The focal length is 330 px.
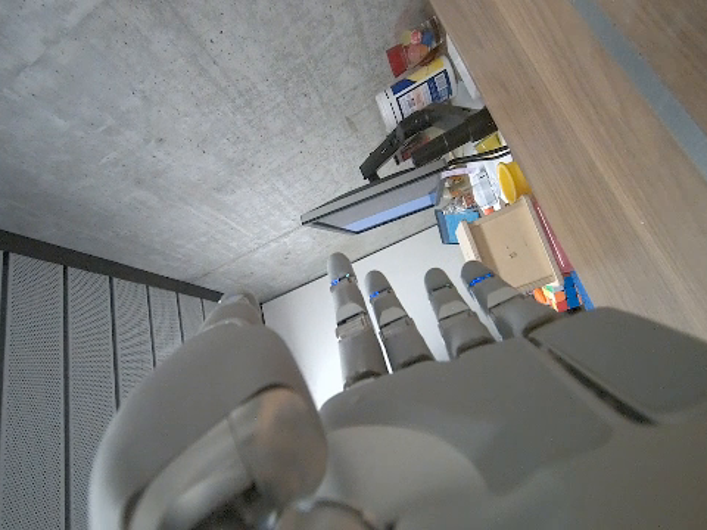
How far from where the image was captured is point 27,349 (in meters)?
1.066

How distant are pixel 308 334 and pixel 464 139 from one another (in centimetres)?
203.5

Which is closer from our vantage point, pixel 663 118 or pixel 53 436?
pixel 663 118

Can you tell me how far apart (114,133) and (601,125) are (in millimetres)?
1199

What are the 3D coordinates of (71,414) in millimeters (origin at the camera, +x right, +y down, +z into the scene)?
(-1042, 507, 1106)

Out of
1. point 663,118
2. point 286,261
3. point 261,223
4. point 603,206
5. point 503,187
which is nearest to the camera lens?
point 663,118

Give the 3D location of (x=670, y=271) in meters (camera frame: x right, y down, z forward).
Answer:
(0.257, 0.006, 0.286)

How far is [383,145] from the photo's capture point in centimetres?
94.5

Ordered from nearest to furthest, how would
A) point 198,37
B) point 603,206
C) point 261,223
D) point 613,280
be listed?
point 603,206 < point 613,280 < point 198,37 < point 261,223

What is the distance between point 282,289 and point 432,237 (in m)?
1.201

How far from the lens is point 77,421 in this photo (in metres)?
1.118

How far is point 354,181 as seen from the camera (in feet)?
5.340

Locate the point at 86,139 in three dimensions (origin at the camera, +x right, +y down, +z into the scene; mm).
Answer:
(-823, -355, 961)

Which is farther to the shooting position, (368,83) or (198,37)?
(368,83)

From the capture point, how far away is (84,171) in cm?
105.6

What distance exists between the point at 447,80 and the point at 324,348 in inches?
72.60

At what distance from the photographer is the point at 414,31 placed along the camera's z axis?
3.018ft

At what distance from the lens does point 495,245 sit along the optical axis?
1.878 ft

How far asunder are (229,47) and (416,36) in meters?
0.506

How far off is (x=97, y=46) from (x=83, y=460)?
1233mm

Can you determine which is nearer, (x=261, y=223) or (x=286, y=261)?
(x=261, y=223)

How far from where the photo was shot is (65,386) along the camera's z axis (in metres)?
1.128

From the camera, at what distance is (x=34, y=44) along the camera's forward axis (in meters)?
0.731
